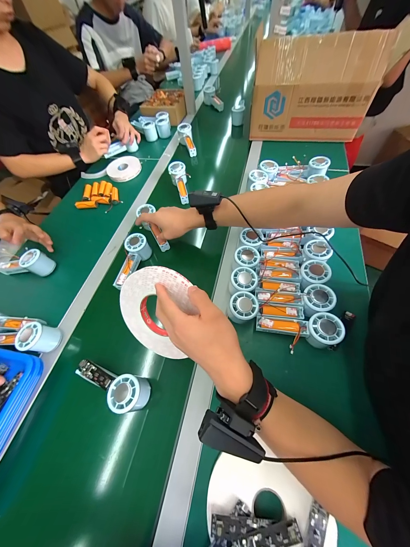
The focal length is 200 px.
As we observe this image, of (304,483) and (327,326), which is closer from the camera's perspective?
(304,483)

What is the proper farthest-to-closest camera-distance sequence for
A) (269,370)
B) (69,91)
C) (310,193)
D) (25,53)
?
(69,91) → (25,53) → (269,370) → (310,193)

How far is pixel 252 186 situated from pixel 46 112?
78.8 centimetres

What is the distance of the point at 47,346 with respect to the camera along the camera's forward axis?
17.01 inches

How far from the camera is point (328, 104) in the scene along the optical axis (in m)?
0.65

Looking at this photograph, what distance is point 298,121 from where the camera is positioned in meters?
0.71

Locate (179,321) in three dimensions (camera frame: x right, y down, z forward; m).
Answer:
(-0.031, 0.059, 0.241)

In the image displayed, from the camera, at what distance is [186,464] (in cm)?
34.1

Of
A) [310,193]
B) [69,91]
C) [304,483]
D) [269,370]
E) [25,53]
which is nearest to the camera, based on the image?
[304,483]

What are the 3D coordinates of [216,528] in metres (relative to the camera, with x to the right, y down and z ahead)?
(0.015, 0.344, 0.264)

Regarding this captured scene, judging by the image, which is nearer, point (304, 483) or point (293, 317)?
point (304, 483)

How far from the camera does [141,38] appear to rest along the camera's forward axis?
1131 mm

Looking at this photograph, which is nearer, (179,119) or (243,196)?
(243,196)

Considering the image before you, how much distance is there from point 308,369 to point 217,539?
0.27 m

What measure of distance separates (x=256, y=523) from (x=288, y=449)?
0.463ft

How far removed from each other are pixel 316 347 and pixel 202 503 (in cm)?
32.0

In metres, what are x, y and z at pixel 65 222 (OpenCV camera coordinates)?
(-0.454, -0.167, 0.640)

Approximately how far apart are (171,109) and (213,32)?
1.43 m

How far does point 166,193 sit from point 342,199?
1.822 ft

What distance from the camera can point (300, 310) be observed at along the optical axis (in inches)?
16.11

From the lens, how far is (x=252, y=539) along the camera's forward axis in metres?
0.26

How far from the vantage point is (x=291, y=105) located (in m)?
0.68

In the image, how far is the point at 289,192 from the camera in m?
0.35
